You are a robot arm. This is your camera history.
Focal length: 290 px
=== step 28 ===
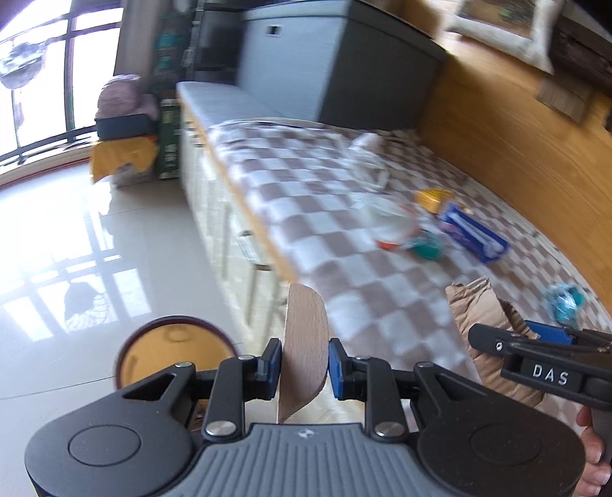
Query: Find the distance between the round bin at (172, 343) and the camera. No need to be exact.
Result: 558 mm.
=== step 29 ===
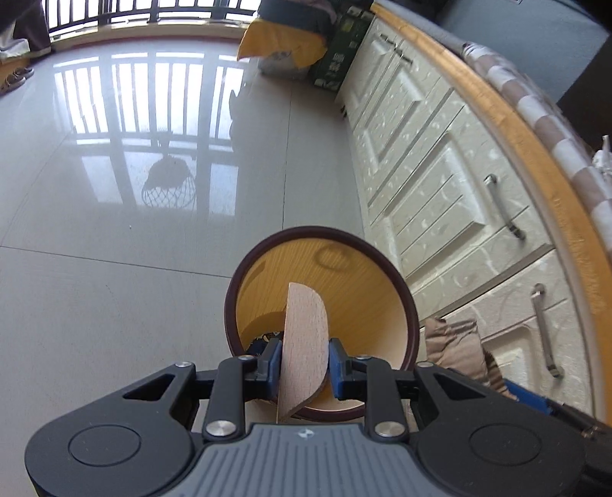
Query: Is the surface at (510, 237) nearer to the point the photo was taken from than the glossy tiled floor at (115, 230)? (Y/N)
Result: Y.
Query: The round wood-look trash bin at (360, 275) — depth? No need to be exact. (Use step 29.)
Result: 427 mm.
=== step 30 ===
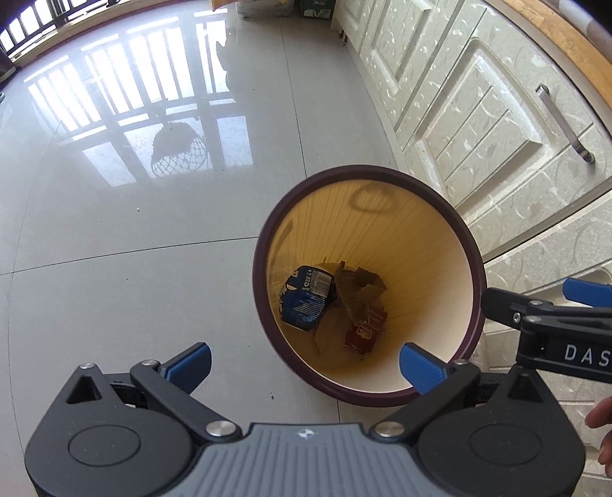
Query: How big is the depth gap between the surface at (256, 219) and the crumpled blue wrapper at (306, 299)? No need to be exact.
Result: 88 mm.
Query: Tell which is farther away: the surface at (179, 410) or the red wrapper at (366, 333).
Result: The red wrapper at (366, 333).
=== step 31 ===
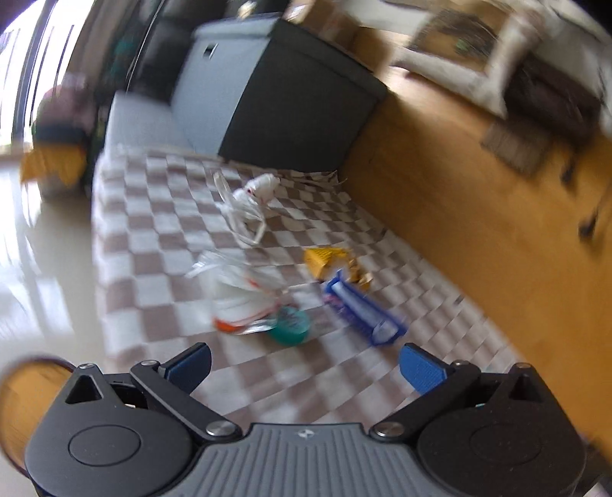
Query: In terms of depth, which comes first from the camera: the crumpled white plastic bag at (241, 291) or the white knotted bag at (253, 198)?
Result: The crumpled white plastic bag.
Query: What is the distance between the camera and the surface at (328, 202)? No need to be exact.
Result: 683 mm.
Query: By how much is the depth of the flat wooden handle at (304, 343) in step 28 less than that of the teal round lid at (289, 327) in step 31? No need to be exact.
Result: 154 mm.
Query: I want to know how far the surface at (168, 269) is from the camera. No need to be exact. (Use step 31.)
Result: 286 mm.
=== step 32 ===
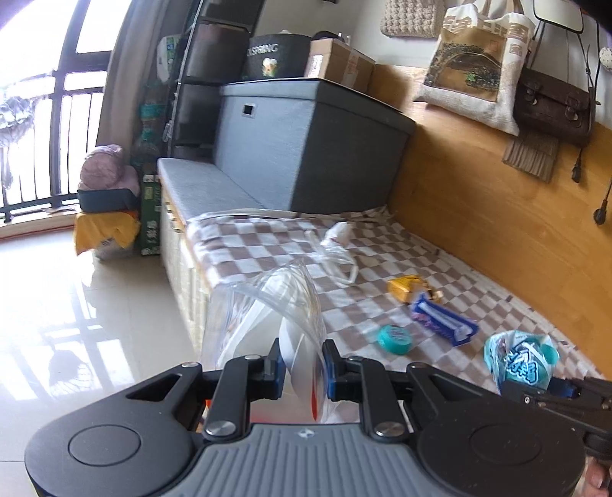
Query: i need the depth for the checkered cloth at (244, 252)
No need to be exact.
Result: 501 mm.
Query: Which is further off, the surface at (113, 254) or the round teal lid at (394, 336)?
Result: The surface at (113, 254).
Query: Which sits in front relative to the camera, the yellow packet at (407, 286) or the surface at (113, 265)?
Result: The yellow packet at (407, 286).
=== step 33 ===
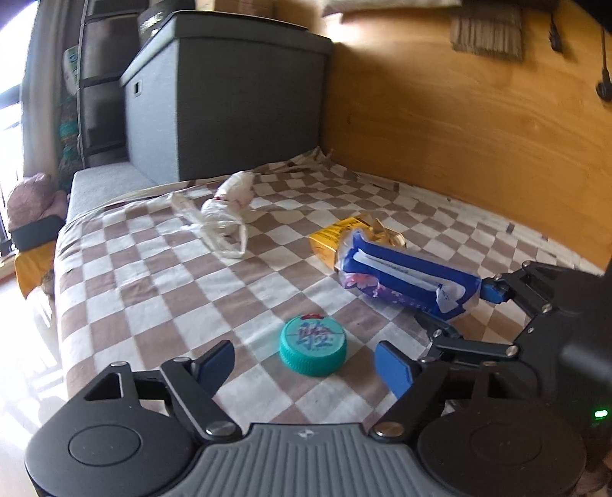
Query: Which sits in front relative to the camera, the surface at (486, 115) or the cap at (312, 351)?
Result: The cap at (312, 351).
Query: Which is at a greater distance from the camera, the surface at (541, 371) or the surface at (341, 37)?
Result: The surface at (341, 37).
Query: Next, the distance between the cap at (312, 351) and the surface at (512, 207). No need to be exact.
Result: 442 mm.
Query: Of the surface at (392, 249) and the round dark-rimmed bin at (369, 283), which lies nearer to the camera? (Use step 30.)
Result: The surface at (392, 249).
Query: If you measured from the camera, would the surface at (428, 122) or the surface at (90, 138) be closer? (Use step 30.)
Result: The surface at (428, 122).
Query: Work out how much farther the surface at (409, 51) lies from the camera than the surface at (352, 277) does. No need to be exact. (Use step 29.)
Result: 70 mm.
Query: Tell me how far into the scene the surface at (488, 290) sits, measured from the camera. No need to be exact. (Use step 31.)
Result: 504 mm.
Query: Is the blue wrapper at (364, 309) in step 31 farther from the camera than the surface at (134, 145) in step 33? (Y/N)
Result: N.
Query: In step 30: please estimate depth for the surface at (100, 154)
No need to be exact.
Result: 553 mm.
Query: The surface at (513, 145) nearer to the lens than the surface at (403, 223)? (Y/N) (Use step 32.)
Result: Y.
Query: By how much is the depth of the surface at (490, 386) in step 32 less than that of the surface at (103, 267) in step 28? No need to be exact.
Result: 510 mm.
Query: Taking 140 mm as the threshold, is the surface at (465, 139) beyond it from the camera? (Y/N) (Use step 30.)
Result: Y.
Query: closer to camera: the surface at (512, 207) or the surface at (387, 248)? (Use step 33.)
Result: The surface at (387, 248).
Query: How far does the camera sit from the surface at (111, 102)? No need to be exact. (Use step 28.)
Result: 867 mm.
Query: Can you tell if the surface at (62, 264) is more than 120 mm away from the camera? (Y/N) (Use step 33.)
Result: Y.
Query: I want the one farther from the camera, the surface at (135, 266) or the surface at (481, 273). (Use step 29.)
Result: The surface at (135, 266).
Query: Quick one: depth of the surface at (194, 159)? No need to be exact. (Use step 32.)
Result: 1115 mm.
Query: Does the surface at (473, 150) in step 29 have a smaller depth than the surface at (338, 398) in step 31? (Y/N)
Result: N.
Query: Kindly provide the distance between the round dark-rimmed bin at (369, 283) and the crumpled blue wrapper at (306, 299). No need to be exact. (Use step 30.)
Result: 114 mm.
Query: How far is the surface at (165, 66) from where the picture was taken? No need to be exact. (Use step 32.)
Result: 1100 mm.
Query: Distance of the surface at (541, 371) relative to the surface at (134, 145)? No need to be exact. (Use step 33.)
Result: 1017 mm.
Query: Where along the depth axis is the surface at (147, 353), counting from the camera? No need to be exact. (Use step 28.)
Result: 516 mm.
